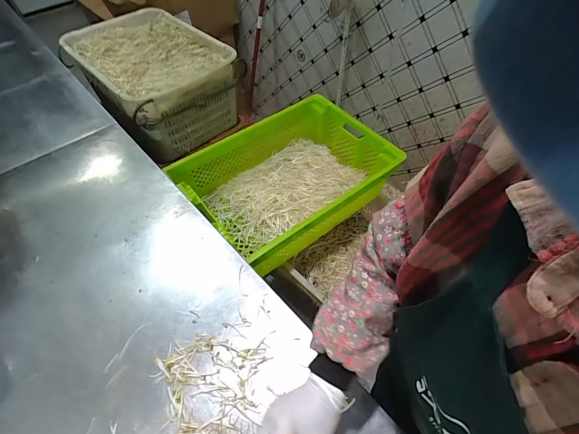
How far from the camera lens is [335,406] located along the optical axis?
0.376 metres

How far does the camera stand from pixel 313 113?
1096 millimetres

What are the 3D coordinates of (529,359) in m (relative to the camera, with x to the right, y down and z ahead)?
(0.178, 0.106, 0.237)

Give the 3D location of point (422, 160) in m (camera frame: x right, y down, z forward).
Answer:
(0.630, -0.269, 1.514)

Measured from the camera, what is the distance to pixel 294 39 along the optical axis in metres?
1.539

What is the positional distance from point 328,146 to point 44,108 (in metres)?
0.907

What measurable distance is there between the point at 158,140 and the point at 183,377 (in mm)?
800

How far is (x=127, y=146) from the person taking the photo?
0.875 meters

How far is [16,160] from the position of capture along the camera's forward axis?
836mm

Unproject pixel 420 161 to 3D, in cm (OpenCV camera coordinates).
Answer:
(62.5, -26.7, 153.0)

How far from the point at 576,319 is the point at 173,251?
651 mm

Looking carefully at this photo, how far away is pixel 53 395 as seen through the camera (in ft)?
1.723

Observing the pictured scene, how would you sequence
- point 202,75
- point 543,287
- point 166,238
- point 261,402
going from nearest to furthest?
point 543,287 → point 261,402 → point 166,238 → point 202,75

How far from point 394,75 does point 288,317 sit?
1.172 metres

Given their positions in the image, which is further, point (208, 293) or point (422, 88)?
point (422, 88)

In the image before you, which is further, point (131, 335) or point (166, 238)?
point (166, 238)

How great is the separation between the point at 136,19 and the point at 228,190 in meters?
0.733

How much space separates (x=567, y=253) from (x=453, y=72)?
4.126 ft

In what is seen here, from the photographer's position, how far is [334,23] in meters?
1.363

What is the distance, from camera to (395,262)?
0.391 meters

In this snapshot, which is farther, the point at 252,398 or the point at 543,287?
the point at 252,398

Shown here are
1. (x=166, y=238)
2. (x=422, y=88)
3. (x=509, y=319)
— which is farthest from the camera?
(x=422, y=88)

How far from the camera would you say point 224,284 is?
0.637 m
